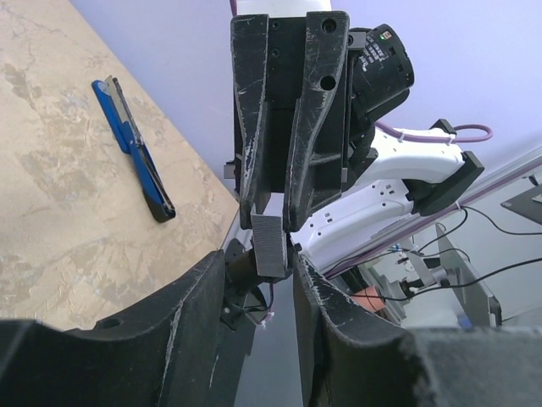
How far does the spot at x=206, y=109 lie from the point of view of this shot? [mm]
Roughly 751 millimetres.
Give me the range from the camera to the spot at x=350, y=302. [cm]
The spot at x=350, y=302 sits about 9.1 centimetres away.
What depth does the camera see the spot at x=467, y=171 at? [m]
It's 0.430 metres away.
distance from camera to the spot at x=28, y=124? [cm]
41.9 centimetres from the camera.
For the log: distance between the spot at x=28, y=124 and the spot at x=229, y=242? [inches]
Approximately 15.1 inches.
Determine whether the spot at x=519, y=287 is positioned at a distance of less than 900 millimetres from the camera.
Nope.
